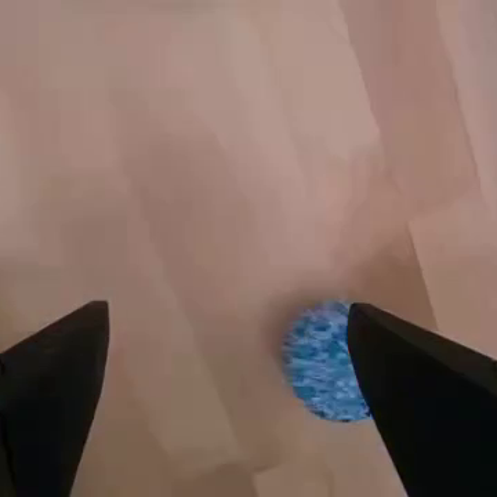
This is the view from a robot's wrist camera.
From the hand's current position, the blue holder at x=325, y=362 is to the right.
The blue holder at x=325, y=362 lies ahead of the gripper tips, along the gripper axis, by 101 mm.
